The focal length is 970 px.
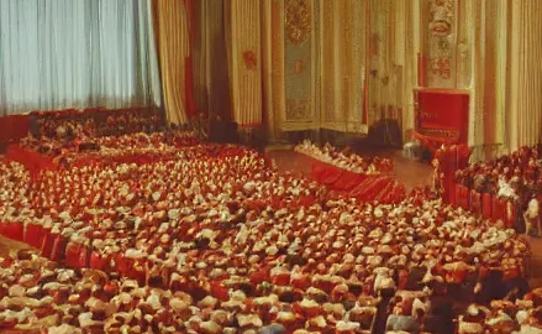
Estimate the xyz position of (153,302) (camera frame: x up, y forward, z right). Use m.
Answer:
(-1.36, 9.89, -1.18)

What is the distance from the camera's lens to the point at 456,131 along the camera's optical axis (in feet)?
64.5

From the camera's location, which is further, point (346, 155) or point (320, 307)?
point (346, 155)

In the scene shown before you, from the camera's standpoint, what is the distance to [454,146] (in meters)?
17.6

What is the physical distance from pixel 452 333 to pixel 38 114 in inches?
526

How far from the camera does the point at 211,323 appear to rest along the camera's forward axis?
903cm

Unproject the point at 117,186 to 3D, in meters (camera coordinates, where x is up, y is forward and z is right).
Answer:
(-0.31, 16.00, -2.51)

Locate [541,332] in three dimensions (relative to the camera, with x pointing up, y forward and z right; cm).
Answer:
(-150, 891, 247)

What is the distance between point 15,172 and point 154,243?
643 cm

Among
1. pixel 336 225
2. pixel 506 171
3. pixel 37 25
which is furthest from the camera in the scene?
pixel 37 25

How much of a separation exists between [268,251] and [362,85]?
35.4 ft

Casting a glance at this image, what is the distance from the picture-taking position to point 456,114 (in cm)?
1969

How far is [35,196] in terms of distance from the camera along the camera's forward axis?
15.7m

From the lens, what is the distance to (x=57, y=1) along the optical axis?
21.8 m

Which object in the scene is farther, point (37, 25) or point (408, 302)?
point (37, 25)

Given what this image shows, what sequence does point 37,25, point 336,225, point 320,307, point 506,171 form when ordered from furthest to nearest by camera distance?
point 37,25, point 506,171, point 336,225, point 320,307

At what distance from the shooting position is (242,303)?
9800mm

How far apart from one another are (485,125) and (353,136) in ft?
13.7

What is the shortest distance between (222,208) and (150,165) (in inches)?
159

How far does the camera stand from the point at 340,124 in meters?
22.7

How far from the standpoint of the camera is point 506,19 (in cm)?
1817

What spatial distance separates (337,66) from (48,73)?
6.58 meters

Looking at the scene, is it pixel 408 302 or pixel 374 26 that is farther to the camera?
pixel 374 26
